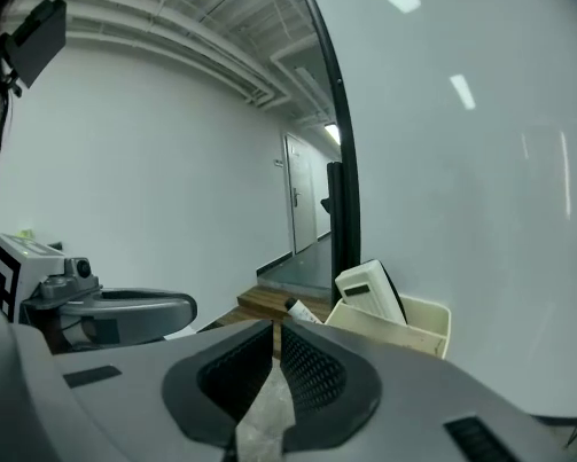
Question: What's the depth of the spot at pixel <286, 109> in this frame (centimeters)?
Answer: 256.0 cm

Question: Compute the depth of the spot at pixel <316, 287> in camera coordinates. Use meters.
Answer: 1.763 m

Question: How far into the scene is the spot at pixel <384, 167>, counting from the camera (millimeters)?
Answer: 155 mm

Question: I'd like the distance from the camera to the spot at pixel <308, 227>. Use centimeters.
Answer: 329.4 cm

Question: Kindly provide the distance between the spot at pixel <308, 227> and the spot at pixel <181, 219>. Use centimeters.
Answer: 236.5 cm

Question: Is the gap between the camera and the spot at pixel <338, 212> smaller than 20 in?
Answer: yes

